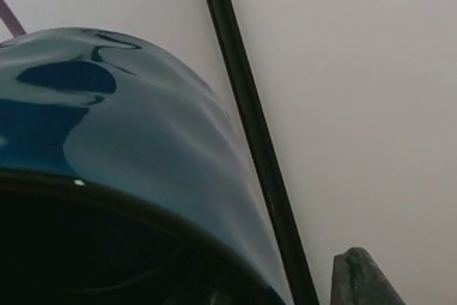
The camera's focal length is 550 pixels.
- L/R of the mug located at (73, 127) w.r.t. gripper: Left.
